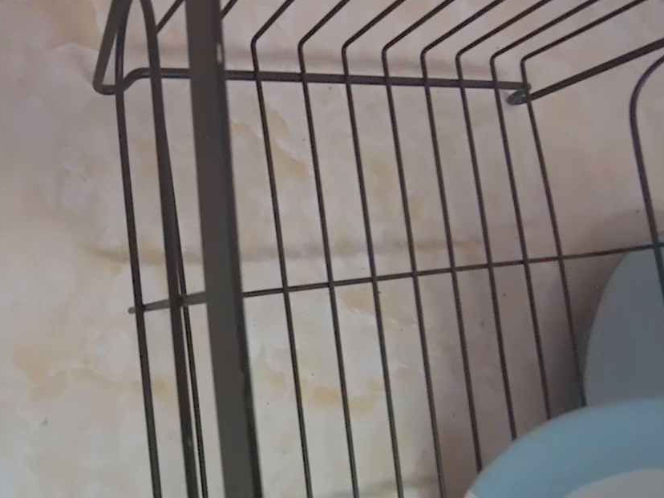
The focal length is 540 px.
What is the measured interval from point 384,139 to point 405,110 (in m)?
0.023

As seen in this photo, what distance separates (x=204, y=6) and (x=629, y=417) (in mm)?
225

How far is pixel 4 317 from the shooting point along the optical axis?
20.3 cm

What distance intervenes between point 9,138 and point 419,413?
253 millimetres

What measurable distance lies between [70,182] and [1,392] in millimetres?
93

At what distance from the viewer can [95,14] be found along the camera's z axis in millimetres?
247

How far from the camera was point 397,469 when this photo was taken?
29.8cm

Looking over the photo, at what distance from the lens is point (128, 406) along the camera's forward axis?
22.9 centimetres

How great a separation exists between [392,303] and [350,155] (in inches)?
3.15

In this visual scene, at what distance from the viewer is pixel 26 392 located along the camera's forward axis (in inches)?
8.07

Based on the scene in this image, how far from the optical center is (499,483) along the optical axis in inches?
11.31

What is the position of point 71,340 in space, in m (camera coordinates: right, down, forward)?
(-0.116, 0.039, 0.219)

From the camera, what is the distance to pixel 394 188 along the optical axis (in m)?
0.329

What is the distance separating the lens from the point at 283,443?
273mm

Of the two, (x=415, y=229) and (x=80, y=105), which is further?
(x=415, y=229)

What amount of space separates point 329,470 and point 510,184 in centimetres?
20.1

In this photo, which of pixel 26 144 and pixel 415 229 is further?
pixel 415 229

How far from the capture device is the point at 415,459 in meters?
0.316

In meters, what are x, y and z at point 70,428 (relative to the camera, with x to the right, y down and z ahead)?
(-0.114, 0.074, 0.213)

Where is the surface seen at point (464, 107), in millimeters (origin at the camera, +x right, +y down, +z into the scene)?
(72, -79, 359)
